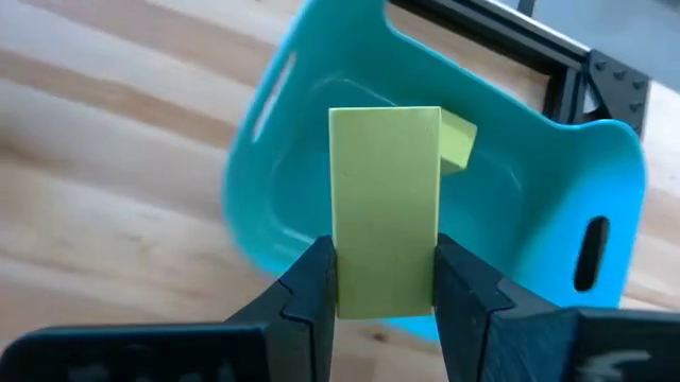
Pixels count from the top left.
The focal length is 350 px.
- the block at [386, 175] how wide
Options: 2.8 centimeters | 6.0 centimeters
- 2.8 centimeters
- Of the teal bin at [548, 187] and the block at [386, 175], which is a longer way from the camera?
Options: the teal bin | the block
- the teal bin
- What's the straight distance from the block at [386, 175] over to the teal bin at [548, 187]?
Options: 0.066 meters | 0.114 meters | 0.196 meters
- 0.196 meters
